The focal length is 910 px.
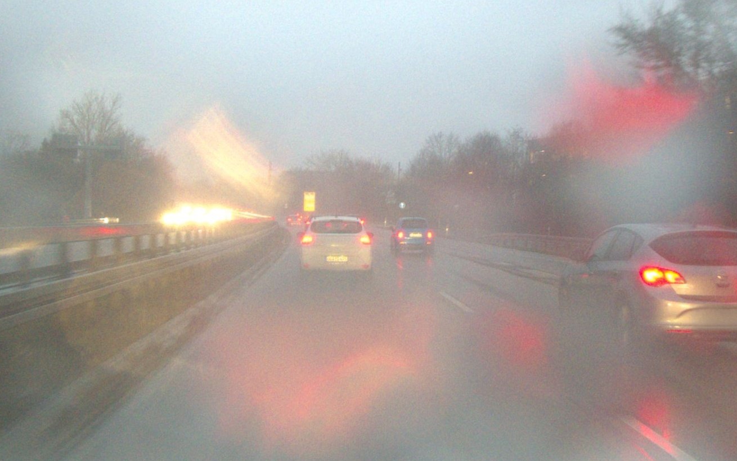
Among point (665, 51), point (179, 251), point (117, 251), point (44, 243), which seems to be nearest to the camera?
point (44, 243)

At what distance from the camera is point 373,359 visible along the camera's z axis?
66.1 ft

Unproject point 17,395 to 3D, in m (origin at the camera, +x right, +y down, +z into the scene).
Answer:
(-2.90, 1.30, 7.53)

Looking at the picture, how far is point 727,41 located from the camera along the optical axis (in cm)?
3063

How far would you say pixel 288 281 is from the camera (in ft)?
65.8

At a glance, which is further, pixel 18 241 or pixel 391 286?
pixel 391 286

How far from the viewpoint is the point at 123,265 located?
13279 millimetres

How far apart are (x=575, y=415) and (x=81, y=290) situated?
5248 mm

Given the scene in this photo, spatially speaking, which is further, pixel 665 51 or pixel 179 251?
pixel 665 51

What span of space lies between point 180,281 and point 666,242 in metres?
11.6

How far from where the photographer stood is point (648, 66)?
99.6 feet

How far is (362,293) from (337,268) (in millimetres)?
747

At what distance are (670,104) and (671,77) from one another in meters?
2.87

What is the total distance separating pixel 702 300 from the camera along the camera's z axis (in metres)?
9.12

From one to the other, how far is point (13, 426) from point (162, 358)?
3.32 meters

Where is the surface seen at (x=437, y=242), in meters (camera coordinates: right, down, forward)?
(2.77, 0.45, 36.48)

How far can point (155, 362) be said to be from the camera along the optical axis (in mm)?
9491

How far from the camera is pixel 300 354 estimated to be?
20033 millimetres

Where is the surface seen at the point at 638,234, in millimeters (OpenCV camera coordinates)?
(2752, 39, 9280)

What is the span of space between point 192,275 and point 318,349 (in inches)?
127

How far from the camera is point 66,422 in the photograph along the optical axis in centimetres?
688

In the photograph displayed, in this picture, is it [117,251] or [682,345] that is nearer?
[682,345]

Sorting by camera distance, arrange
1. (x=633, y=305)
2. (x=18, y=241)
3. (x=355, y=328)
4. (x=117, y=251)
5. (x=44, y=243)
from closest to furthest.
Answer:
(x=18, y=241)
(x=44, y=243)
(x=633, y=305)
(x=117, y=251)
(x=355, y=328)
